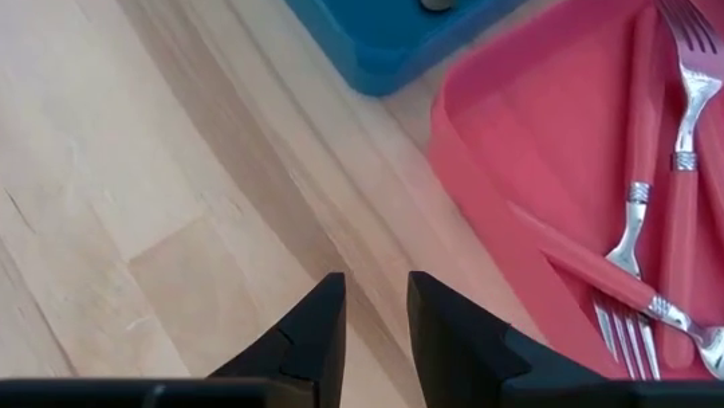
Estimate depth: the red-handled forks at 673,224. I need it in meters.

Roughly 0.216 m.

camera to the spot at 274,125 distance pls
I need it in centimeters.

Roughly 22.3 cm.

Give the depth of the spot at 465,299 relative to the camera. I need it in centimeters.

Roughly 8.9 cm.

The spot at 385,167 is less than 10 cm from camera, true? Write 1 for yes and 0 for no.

0

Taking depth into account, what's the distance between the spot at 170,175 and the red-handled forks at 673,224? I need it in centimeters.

Roughly 24.9 cm.

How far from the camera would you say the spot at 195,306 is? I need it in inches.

Roughly 8.2 in.

